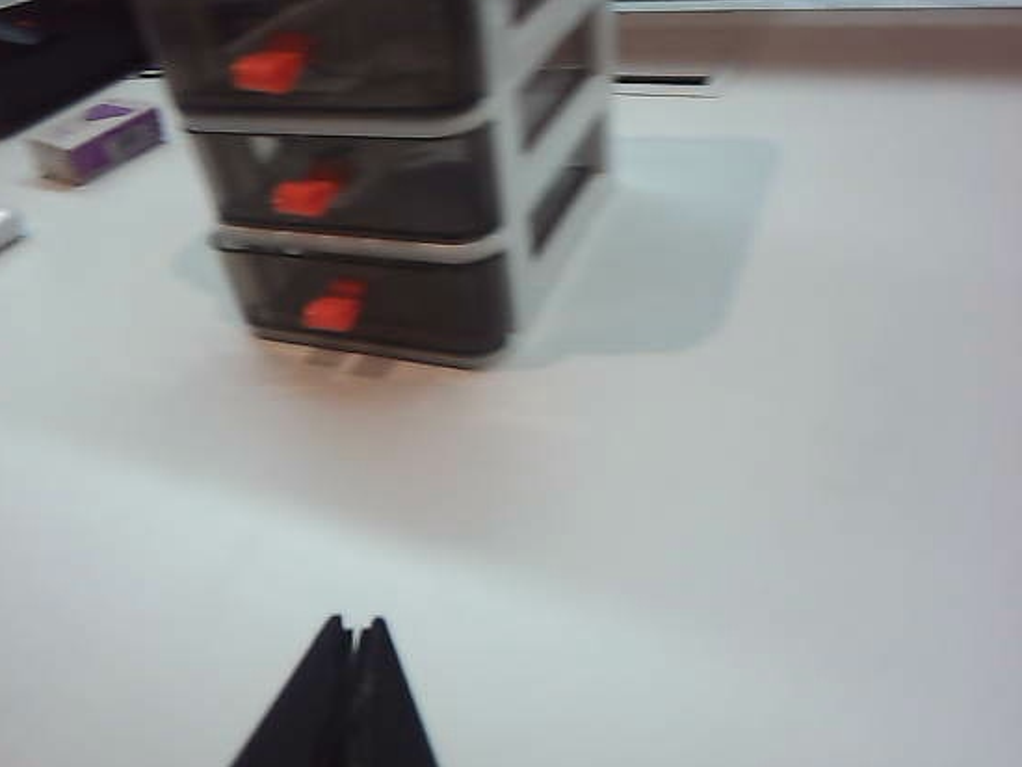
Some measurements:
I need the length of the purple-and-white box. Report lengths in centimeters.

About 8.7 centimeters.

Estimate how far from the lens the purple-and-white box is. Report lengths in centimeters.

About 55.5 centimeters.

